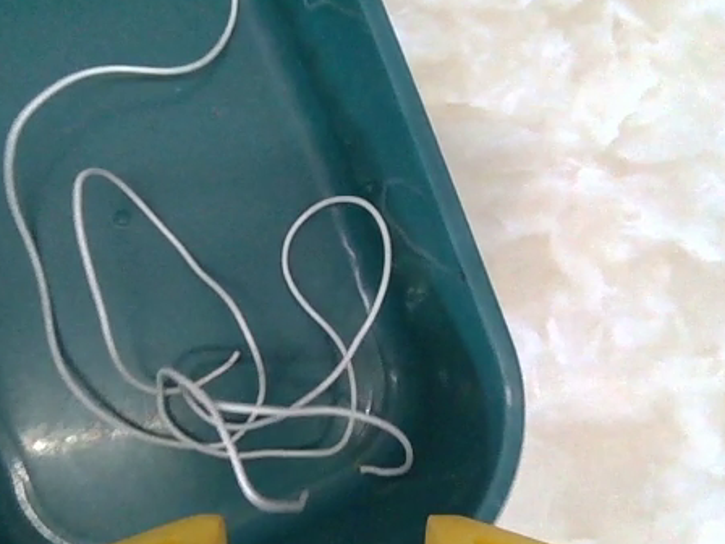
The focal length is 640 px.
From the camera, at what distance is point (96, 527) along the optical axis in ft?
0.625

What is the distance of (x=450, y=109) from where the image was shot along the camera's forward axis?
0.750ft

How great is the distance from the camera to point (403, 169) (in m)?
0.166

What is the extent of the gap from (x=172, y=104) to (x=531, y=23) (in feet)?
0.429

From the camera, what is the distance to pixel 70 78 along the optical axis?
19.8 cm

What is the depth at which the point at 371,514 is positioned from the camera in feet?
0.604

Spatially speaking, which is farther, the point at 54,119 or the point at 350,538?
the point at 54,119

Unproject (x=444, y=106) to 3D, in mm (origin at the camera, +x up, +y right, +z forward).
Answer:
(58, 28, 228)

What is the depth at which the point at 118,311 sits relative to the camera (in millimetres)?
197

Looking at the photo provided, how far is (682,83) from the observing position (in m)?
0.246

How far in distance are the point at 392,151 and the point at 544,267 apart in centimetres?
8.8

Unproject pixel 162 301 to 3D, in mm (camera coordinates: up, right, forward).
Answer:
(-10, -64, 200)

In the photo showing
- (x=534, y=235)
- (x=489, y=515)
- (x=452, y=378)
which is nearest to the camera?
(x=489, y=515)

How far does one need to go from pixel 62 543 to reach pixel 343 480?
9.0 cm

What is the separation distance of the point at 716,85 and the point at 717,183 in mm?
37

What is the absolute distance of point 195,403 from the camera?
19.7cm

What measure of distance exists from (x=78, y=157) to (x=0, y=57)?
4.0cm

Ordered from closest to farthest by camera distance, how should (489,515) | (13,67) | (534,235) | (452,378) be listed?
(489,515) → (452,378) → (13,67) → (534,235)

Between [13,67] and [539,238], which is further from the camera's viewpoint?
[539,238]

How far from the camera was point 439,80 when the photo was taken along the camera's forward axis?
0.229m

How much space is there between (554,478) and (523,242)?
0.084m

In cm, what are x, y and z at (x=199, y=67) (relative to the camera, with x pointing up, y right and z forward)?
(6.7, -5.3, 20.8)

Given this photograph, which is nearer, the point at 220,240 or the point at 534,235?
the point at 220,240
